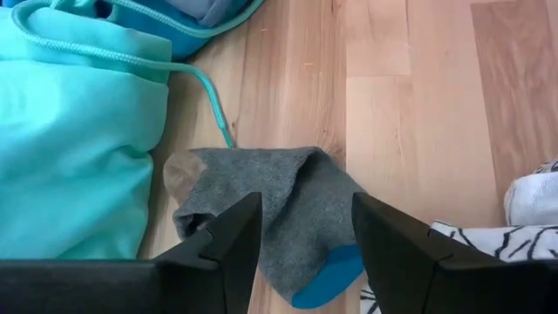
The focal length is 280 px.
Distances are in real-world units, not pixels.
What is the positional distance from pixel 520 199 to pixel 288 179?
0.362 feet

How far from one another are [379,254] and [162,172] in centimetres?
16.4

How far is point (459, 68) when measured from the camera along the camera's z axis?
189 mm

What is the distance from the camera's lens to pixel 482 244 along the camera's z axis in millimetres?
119

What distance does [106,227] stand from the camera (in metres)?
0.16

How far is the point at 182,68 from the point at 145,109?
4.5 centimetres

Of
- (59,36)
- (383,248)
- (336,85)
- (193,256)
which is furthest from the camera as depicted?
(336,85)

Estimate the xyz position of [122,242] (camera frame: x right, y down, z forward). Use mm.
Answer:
(-95, 49, 167)

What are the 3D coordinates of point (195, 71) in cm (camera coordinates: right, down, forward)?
(-6.4, -6.5, 20.8)

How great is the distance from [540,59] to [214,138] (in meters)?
0.22

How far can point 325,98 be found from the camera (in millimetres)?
198

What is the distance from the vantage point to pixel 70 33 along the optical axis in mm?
153

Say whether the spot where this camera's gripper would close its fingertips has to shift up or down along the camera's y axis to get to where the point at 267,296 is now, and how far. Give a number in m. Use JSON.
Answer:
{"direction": "down", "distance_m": 0.062}

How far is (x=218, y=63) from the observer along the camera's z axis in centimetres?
22.1

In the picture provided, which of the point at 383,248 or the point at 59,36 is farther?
the point at 59,36

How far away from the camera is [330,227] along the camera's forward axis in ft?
0.53

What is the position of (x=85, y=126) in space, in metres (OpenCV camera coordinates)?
(-0.102, -0.017, 0.145)

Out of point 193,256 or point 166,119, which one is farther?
point 166,119

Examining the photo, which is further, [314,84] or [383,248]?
[314,84]

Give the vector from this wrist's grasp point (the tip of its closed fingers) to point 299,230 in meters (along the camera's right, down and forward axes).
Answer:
(0.000, 0.022, 0.054)

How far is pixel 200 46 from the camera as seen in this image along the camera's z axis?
0.704ft

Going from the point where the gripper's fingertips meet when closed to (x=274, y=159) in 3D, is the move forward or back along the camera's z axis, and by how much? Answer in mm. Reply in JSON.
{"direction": "forward", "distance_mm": 58}

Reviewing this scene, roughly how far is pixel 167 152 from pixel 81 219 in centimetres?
7.1

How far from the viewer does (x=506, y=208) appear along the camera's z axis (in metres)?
0.14

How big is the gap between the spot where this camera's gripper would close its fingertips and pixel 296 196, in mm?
59

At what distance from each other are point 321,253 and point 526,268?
0.13m

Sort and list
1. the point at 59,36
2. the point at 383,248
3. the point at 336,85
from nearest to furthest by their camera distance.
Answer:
the point at 383,248 < the point at 59,36 < the point at 336,85
